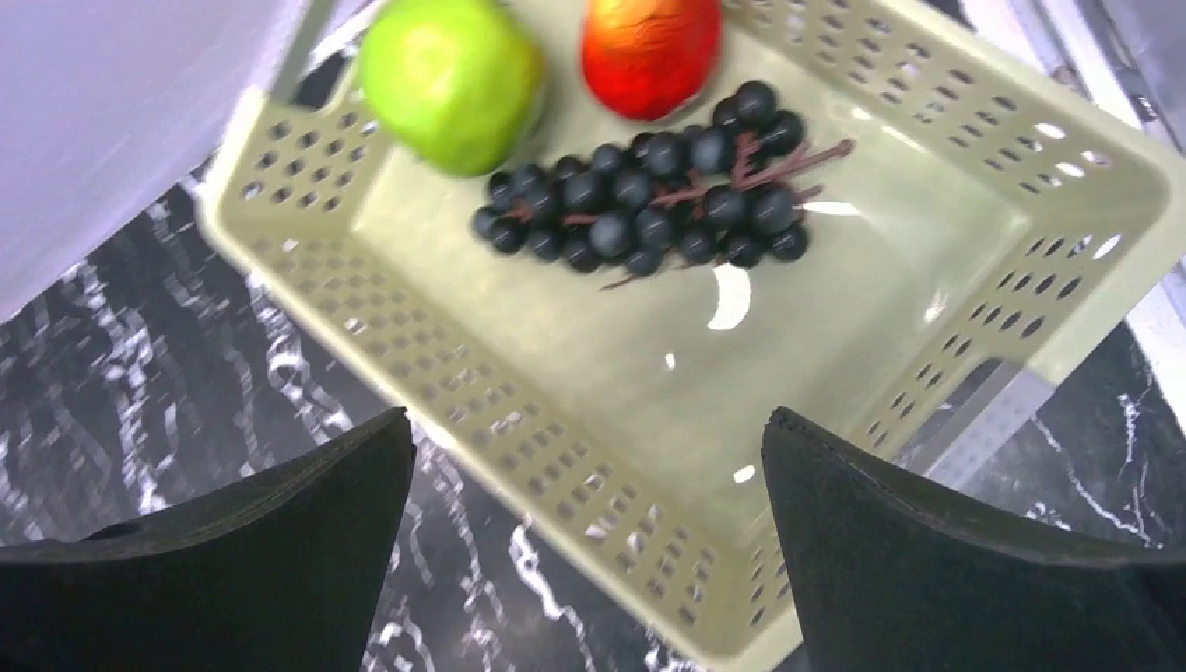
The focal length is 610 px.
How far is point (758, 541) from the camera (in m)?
0.278
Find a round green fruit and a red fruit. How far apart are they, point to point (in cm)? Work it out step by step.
Round green fruit: at (452, 77), depth ≈ 23.1 cm
Red fruit: at (651, 49), depth ≈ 22.3 cm
Difference in the image plane ≈ 7.6 cm
Depth difference = 23.1 − 22.3 = 0.8 cm
Total distance = √(difference in the image plane² + depth difference²) = √(7.6² + 0.8²) = 7.6 cm
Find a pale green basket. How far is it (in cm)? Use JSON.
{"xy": [560, 434], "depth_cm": 29.1}
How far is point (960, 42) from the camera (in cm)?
17.2
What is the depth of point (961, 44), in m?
0.172
